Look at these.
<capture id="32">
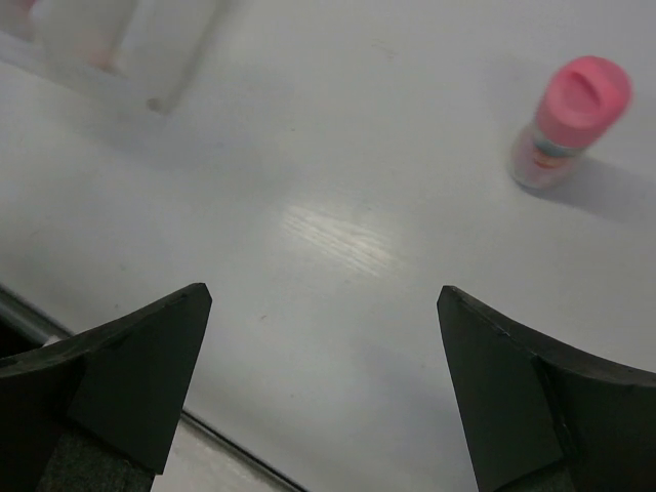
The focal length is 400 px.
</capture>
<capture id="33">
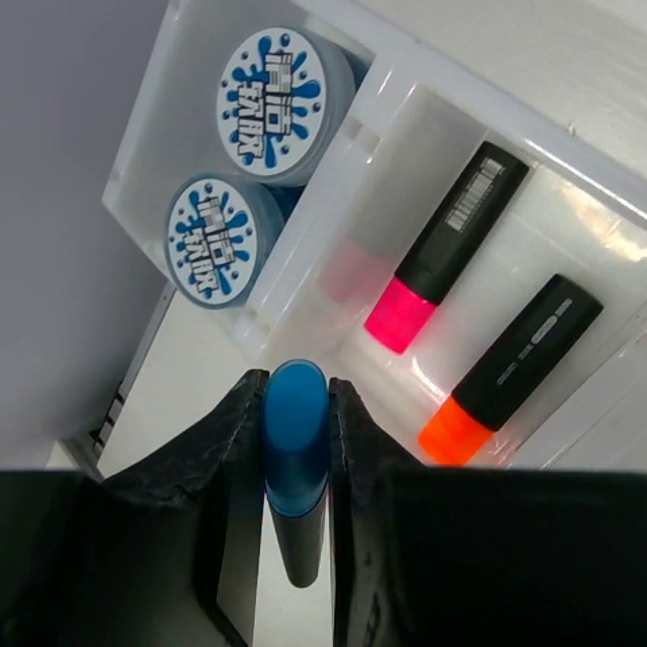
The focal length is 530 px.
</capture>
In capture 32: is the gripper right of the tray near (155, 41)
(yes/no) yes
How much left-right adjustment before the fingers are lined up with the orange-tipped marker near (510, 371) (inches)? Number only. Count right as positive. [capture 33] 3.5
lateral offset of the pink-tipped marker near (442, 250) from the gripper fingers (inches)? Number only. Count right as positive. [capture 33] 2.4
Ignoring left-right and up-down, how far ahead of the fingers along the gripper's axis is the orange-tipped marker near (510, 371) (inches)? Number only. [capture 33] 2.0
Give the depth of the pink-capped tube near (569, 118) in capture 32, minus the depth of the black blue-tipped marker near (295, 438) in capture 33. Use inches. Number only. 4.0
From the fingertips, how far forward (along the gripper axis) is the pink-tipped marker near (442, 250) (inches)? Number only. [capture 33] 3.9
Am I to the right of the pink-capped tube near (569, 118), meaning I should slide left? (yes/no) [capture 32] no
